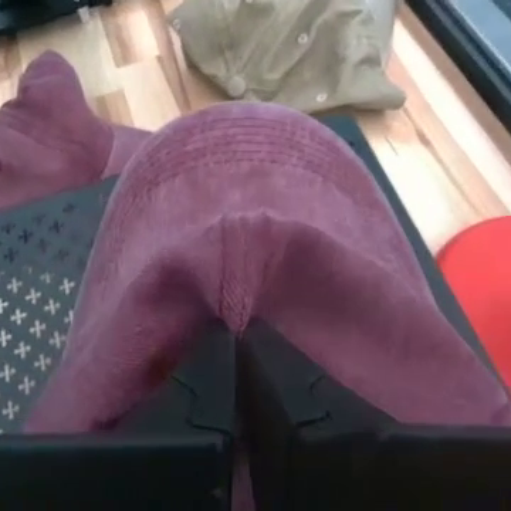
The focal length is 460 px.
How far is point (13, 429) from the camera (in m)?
0.189
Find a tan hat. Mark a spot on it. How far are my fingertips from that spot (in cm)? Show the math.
Where the fingertips would meet: pixel (234, 336), depth ≈ 10.9 cm
Tan hat: pixel (288, 51), depth ≈ 38.8 cm
Ahead = object depth - fingertip depth = 38.8 - 10.9 = 27.9 cm
Right of the fingertips ≈ 7.3 cm
Down from the fingertips ≈ -19.3 cm
Distance = sqrt(ahead^2 + right^2 + down^2) = sqrt(27.9^2 + 7.3^2 + (-19.3)^2) = 34.7 cm
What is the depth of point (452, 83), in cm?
40.7
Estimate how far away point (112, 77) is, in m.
0.454
